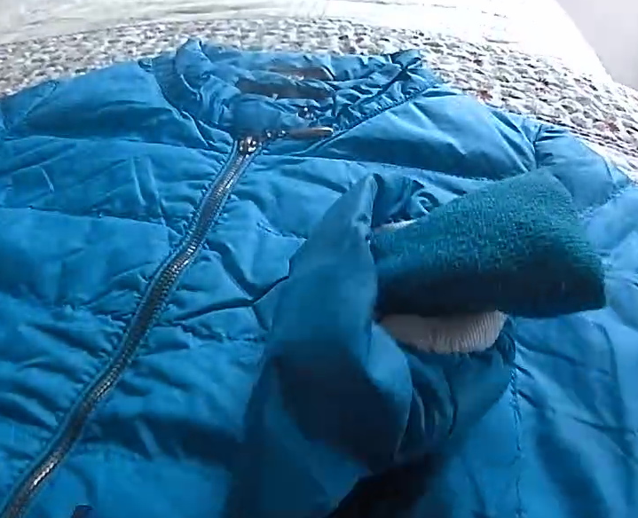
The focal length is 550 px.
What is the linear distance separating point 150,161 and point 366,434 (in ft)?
0.712

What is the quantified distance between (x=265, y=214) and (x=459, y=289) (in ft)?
0.463

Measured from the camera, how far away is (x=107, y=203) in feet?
0.836

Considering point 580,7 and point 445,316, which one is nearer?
point 445,316

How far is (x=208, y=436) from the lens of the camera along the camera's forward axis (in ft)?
0.485

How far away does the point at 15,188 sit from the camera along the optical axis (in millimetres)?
272

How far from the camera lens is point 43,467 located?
139mm

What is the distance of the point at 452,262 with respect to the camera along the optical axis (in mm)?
121

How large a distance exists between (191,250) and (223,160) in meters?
0.074

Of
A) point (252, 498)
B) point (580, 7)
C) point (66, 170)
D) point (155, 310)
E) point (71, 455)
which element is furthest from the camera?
point (580, 7)

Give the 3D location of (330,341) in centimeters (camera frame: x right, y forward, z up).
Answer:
(0.2, 11.3, -1.7)

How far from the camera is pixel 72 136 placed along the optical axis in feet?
1.015

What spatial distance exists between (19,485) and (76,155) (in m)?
0.210

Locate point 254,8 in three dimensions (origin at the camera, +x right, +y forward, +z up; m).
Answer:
(-0.057, 0.555, 0.279)

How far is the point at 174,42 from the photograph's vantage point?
1.546 feet

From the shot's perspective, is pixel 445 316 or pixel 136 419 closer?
pixel 445 316

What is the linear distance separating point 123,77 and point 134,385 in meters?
0.258

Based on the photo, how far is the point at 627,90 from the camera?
0.448 meters

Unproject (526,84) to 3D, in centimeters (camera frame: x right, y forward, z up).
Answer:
(16.6, 39.5, 14.2)

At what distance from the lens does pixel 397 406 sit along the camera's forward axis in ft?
0.348

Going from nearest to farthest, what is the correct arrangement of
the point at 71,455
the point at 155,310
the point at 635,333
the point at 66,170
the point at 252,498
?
the point at 252,498 < the point at 71,455 < the point at 635,333 < the point at 155,310 < the point at 66,170

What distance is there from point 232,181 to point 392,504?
185mm

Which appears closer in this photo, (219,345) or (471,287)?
(471,287)
